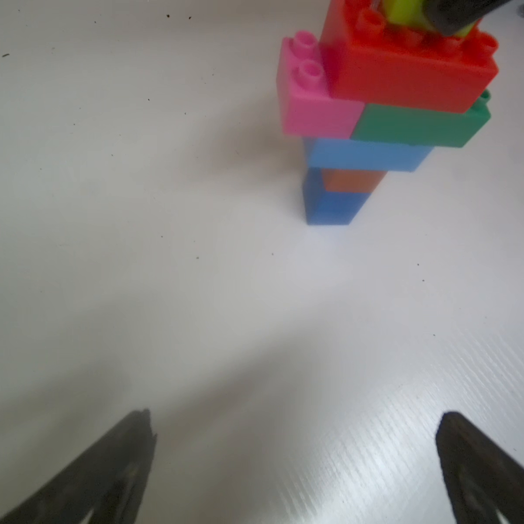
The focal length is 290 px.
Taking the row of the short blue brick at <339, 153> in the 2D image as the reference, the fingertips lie below it.
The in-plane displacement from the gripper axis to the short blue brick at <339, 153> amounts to 2.0 centimeters to the right and 6.8 centimeters up.
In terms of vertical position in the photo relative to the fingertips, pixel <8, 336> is further up.
